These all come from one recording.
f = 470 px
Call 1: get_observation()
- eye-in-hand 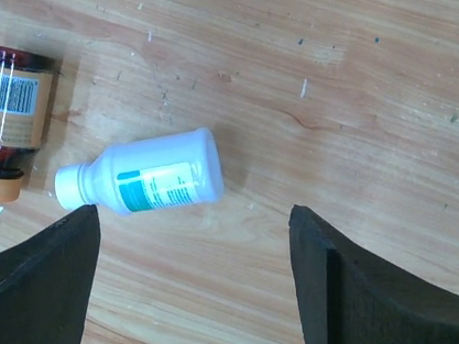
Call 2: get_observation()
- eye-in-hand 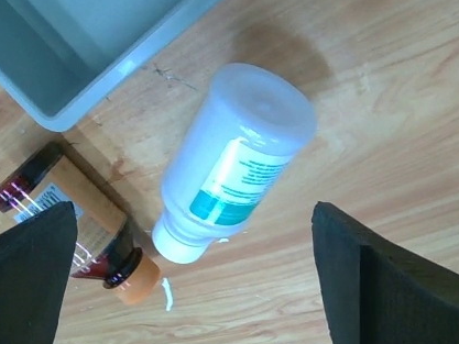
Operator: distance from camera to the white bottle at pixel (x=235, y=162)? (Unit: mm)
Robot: Somewhere near 181 mm.
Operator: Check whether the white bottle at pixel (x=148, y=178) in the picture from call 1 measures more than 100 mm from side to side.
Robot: no
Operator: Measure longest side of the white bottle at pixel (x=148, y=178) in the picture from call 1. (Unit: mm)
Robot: Probably 103 mm.
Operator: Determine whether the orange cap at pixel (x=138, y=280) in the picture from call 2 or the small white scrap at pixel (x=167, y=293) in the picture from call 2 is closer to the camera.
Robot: It's the orange cap.
